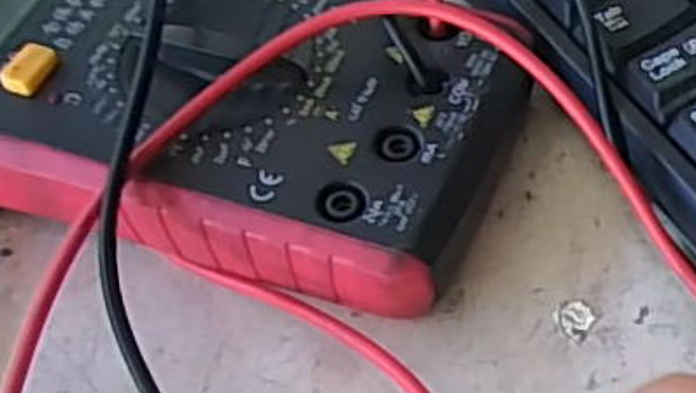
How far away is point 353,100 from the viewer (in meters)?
0.215

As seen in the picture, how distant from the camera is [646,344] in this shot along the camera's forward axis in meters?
0.199

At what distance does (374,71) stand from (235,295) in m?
0.058

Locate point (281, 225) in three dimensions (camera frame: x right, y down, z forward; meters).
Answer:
(-0.013, 0.006, 0.200)

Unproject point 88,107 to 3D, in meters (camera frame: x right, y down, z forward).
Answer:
(-0.054, -0.019, 0.220)

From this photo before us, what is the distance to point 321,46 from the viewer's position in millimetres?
227

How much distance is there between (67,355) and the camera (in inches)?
8.53

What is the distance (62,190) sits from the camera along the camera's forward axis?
0.216m

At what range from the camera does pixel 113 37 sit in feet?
0.763

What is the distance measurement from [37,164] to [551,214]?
0.111 meters

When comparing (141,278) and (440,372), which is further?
(141,278)

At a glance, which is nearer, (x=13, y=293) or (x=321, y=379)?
(x=321, y=379)

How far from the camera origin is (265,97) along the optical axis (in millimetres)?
220

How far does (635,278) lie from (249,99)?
9.3 cm

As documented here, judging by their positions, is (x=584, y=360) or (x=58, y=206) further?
(x=58, y=206)

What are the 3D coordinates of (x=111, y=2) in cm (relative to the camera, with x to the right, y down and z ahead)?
(-5.3, -4.4, 23.9)

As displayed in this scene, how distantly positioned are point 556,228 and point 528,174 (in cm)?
1.7

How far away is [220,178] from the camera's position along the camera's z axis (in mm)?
206

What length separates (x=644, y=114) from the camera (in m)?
0.211

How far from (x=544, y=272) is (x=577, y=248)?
10mm

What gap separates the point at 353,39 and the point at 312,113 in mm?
23
